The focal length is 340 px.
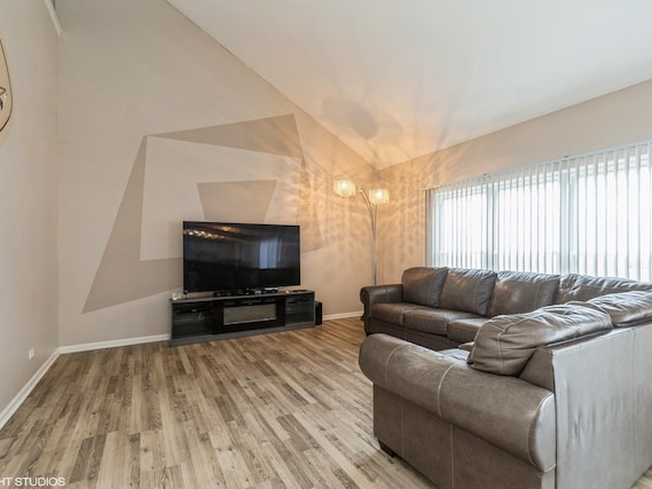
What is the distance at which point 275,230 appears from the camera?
197 inches

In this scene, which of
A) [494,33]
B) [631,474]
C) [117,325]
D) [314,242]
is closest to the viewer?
[631,474]

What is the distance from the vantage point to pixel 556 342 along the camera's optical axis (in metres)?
1.29

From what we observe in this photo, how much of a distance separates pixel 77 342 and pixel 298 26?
4.48 metres

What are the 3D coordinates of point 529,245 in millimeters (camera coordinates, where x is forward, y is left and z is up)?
(3776, -2331, -13)

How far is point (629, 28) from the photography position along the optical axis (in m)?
2.50

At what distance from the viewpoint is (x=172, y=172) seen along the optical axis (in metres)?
4.59

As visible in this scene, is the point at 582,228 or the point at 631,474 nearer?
the point at 631,474

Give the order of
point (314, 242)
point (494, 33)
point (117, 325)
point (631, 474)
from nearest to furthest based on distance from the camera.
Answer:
point (631, 474) → point (494, 33) → point (117, 325) → point (314, 242)

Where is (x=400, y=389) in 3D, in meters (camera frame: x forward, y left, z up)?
(1.66, -0.37, -0.72)

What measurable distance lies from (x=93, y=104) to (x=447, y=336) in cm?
483

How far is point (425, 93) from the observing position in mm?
3998

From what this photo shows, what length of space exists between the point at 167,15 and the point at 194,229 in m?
2.83

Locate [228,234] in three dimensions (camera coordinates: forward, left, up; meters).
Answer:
(4.66, 1.31, 0.14)

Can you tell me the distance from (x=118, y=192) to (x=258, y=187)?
178cm

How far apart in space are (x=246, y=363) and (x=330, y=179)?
3.30 metres

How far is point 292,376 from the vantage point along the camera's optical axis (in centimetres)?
322

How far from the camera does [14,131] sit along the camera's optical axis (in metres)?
2.65

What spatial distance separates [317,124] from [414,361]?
15.6 ft

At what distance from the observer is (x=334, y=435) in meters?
2.16

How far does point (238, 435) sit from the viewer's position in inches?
86.5

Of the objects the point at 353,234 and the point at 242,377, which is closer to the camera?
the point at 242,377

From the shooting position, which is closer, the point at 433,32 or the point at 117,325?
the point at 433,32
